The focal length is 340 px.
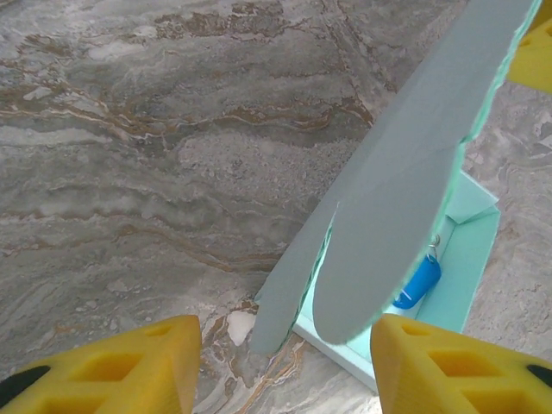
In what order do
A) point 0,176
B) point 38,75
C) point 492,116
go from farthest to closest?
point 492,116, point 38,75, point 0,176

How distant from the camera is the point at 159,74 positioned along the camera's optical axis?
0.837ft

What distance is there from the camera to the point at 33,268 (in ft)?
0.614

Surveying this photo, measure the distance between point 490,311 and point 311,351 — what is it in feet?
0.476

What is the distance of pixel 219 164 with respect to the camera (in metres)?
0.240

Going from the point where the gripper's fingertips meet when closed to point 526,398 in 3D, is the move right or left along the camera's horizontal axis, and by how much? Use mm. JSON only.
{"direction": "right", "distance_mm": 40}

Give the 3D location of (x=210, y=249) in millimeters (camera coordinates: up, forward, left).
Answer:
(-27, 217, 44)

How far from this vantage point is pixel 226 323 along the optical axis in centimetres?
20.3

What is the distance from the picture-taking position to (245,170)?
244 mm

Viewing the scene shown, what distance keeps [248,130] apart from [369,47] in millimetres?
163

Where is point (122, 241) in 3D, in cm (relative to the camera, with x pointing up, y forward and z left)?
(-2.0, 20.5, 9.6)

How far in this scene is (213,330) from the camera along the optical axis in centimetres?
19.9

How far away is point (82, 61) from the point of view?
9.53 inches

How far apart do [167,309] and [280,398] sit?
0.084 m

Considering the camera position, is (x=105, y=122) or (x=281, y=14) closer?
(x=105, y=122)

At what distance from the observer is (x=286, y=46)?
0.299m

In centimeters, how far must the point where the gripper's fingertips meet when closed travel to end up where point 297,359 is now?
12.6

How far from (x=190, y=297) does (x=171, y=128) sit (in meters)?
0.118

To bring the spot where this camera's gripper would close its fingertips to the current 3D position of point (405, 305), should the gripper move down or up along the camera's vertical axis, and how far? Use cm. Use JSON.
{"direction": "down", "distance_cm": 3.2}

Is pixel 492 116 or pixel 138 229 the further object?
pixel 492 116

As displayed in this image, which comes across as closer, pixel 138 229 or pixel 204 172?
pixel 138 229

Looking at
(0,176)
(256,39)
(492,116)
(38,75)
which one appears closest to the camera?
(0,176)

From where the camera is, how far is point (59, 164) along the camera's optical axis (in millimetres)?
212

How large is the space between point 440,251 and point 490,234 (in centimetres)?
3.8

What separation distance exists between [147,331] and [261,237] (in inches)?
5.92

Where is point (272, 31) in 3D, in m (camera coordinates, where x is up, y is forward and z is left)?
(0.158, 0.301, 0.007)

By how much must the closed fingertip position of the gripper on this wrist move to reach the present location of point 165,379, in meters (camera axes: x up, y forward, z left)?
(0.000, -0.025, 0.025)
